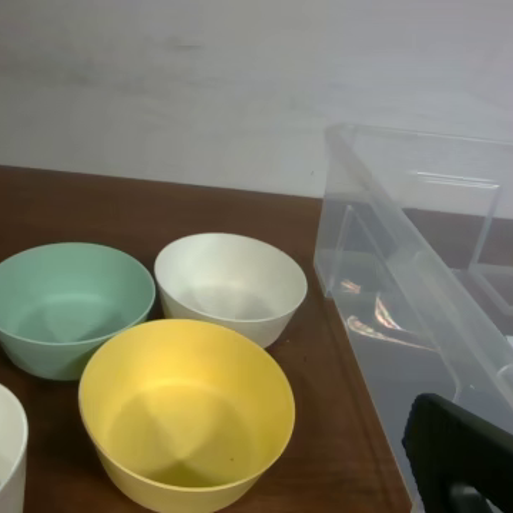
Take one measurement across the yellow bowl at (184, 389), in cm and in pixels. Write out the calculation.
Real size ≈ 11.4 cm
Edge pixels: (112, 479), (251, 340)
Apparent size = √((251 − 112)² + (479 − 340)²) = 197 px
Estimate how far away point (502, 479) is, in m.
0.068
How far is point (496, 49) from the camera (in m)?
0.525
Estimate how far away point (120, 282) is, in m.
0.370
